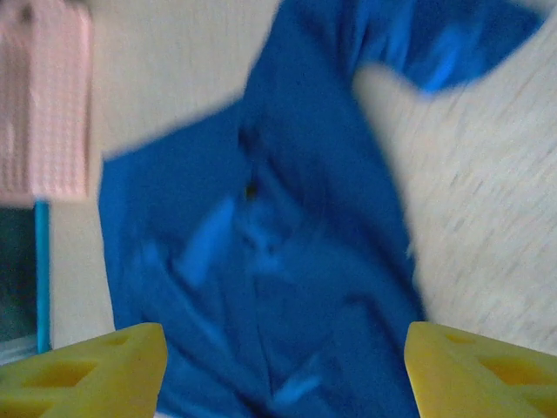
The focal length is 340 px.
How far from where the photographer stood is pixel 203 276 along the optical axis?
391 millimetres

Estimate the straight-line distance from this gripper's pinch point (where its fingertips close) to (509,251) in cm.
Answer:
20.1

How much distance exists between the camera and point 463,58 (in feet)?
0.760

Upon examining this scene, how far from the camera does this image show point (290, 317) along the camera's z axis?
322mm

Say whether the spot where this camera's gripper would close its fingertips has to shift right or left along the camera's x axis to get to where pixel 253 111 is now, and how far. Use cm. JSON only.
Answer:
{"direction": "left", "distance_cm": 2.8}

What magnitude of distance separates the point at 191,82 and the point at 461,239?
1.134ft

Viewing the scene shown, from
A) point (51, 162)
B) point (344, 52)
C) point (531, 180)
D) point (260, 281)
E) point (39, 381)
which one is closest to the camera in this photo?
point (39, 381)

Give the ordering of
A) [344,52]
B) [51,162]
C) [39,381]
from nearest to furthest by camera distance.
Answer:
[39,381], [344,52], [51,162]

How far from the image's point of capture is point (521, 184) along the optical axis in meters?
0.221

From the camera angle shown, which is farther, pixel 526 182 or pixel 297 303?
pixel 297 303

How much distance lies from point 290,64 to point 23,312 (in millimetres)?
757

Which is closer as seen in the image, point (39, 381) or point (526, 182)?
point (39, 381)

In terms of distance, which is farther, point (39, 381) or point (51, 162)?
point (51, 162)

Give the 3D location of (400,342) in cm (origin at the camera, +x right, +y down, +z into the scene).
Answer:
(9.0, 9.7, 25.3)

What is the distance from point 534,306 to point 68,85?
654 mm

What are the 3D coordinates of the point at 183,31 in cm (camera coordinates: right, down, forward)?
(-12.2, -22.9, 42.8)

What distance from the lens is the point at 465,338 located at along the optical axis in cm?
7.8

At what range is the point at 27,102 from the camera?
69.3 centimetres

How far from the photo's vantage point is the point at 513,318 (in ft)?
0.731

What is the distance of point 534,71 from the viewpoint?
0.217 m

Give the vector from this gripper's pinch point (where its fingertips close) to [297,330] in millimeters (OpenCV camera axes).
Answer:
(15, 75, 224)

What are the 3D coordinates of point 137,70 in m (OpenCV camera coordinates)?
(-0.207, -0.205, 0.489)

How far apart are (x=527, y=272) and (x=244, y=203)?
0.238m

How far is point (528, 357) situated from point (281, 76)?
0.985ft

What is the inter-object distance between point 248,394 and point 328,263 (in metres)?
0.171

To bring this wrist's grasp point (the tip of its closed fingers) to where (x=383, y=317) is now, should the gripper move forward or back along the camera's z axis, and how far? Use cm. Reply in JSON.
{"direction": "forward", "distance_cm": 16.8}

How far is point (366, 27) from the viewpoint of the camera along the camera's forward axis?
260 mm
